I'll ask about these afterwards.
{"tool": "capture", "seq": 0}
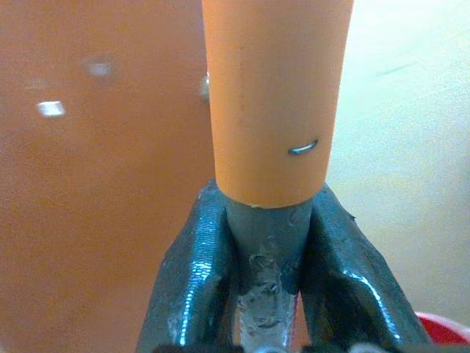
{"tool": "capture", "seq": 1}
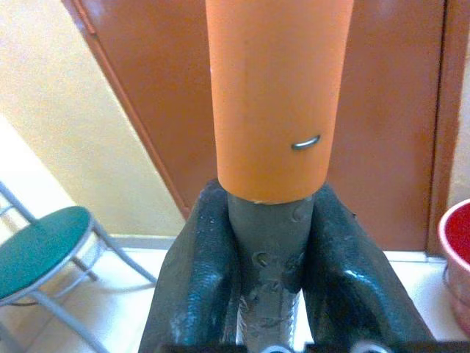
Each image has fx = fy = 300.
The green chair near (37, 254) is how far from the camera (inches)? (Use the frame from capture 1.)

about 33.8 inches

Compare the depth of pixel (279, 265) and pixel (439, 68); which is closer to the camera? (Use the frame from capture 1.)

pixel (279, 265)

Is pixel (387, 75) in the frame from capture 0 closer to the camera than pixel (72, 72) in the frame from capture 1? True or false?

true

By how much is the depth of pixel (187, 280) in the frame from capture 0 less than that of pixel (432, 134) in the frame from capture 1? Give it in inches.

25.4 inches

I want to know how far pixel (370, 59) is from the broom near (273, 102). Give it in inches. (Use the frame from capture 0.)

about 25.2 inches

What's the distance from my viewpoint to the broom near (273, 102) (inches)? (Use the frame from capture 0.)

about 2.1 inches

